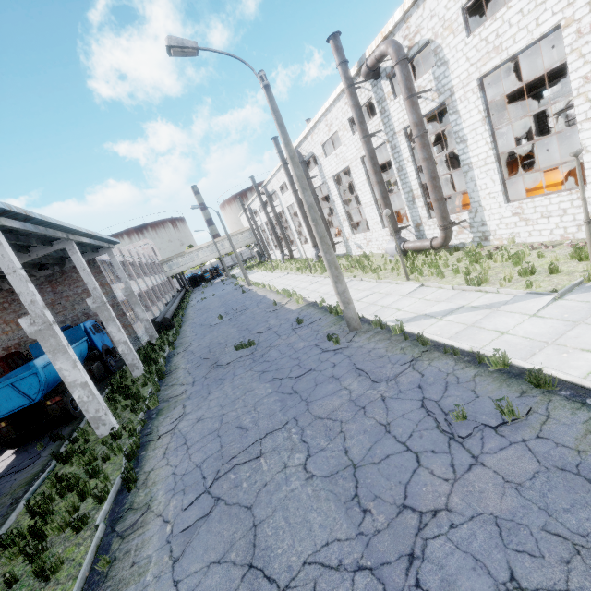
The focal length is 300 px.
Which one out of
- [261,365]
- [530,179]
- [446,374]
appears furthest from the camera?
[530,179]

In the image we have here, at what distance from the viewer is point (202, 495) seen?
19.7 feet

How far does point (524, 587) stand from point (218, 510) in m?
4.66

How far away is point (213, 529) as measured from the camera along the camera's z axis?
204 inches

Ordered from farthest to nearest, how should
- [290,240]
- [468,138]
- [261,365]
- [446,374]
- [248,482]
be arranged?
[290,240], [468,138], [261,365], [446,374], [248,482]

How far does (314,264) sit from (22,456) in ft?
76.2

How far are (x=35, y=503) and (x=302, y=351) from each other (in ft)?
27.6

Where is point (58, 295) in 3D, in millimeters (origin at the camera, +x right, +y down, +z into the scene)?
(-17083, 33, 21312)

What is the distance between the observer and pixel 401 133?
16219mm

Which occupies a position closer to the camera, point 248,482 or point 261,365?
point 248,482

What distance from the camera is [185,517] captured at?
18.5 ft

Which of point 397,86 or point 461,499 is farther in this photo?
point 397,86

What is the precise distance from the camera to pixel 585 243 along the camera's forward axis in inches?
406

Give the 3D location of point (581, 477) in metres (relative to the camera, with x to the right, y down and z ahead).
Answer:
(3.68, 2.35, 3.80)

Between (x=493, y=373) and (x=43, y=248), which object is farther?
(x=43, y=248)

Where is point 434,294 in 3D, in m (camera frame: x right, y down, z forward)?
(5.30, -0.05, 11.27)

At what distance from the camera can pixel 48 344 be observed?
982 cm

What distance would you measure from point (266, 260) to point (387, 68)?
1581 inches

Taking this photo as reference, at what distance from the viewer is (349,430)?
20.3ft

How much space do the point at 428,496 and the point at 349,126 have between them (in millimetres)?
21184

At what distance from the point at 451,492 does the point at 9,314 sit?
90.2 ft

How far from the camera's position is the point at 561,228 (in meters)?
11.3

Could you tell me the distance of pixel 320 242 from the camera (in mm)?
10133
